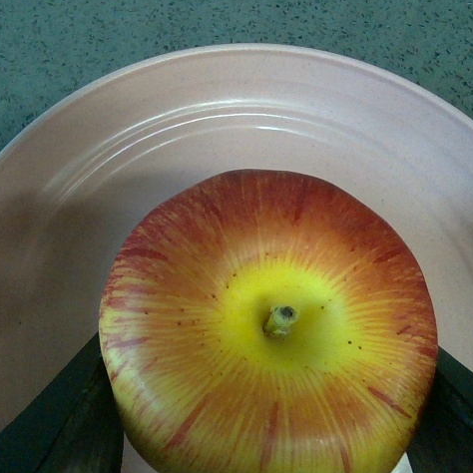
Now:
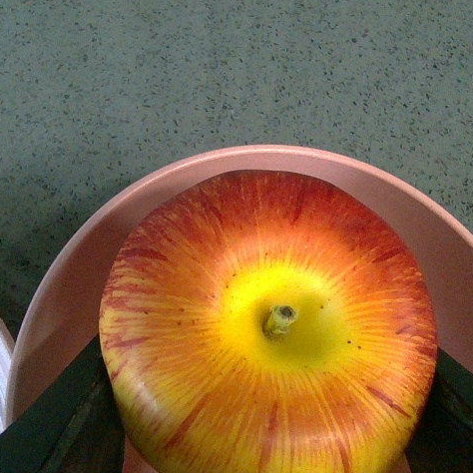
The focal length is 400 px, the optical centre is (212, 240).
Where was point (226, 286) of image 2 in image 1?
moved
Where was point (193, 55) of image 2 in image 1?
out of view
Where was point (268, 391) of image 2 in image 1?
moved
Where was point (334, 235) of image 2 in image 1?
moved
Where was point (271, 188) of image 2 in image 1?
moved
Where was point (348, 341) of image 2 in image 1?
moved
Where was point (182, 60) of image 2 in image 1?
out of view
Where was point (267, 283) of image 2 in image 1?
moved
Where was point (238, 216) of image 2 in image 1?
moved
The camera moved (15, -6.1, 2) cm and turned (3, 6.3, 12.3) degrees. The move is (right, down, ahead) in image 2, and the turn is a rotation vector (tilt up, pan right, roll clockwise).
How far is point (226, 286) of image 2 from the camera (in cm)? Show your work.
In image 1: it moved, so can't triangulate
Depth ≈ 7.2 cm
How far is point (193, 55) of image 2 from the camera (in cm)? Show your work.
In image 1: out of view, so can't triangulate
Depth ≈ 21.1 cm
